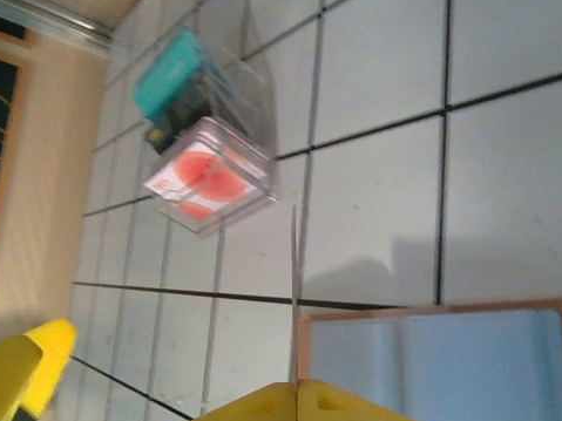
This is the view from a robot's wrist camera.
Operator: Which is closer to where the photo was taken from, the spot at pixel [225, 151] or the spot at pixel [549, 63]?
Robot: spot at pixel [549, 63]
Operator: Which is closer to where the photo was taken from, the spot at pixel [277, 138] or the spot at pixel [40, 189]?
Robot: spot at pixel [277, 138]
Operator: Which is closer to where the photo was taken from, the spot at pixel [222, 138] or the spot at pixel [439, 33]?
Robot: spot at pixel [439, 33]
